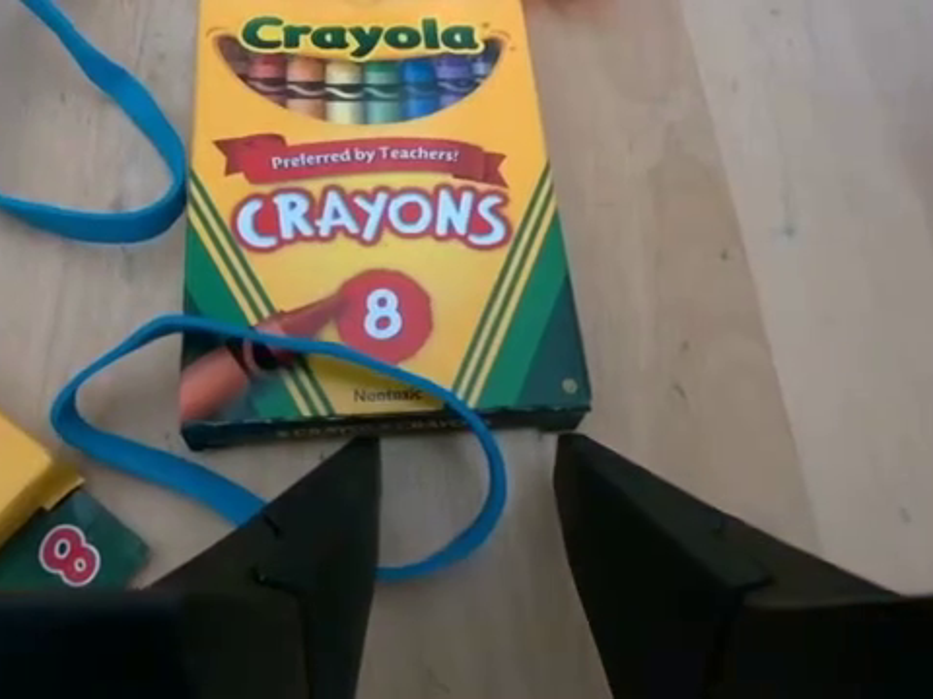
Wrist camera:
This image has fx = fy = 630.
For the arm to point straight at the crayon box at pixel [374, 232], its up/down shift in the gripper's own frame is 36 millimetres up.
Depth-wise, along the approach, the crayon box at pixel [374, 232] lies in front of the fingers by 20 millimetres.
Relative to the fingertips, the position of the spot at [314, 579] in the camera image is lower.
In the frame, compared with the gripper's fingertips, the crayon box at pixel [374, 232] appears higher.
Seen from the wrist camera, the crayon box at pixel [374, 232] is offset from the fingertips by 16 millimetres to the left.
